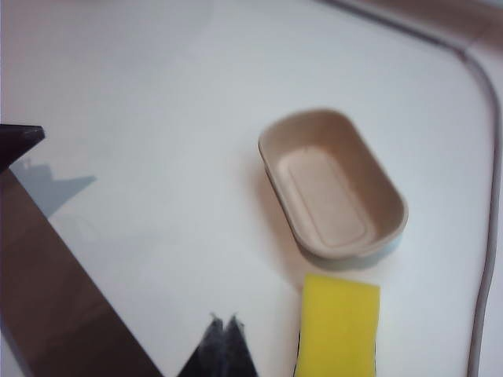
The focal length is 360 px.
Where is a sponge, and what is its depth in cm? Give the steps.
Pixel: (338, 327)
Edge pixels: (301, 325), (376, 330)
Span in the image = √((376 − 301)² + (330 − 325)²) = 75 px
True span ≈ 6.2 cm
Depth = focal length × true span ÷ span in the image = 360 × 6.2 ÷ 75 = 29.8 cm
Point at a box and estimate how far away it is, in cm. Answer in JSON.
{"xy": [335, 184], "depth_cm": 41.6}
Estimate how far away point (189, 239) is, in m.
0.408
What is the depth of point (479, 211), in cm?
37.2
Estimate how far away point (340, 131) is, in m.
0.418
